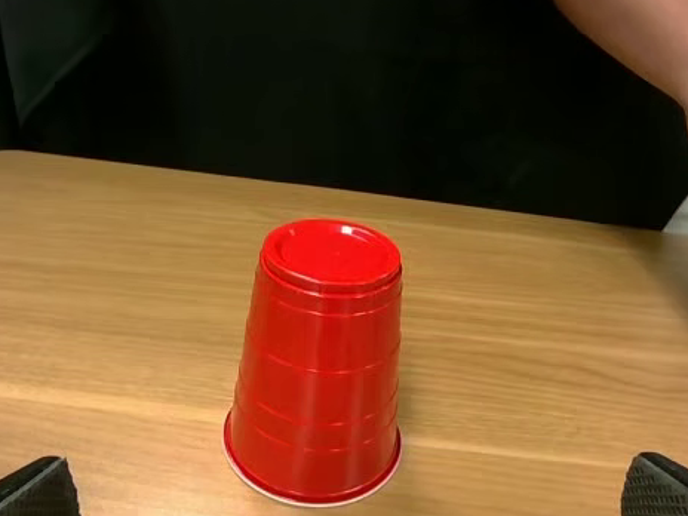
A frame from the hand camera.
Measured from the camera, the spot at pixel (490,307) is 44 centimeters away.
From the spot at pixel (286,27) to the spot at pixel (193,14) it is 10 centimeters.
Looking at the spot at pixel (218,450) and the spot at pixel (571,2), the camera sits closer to the spot at pixel (218,450).
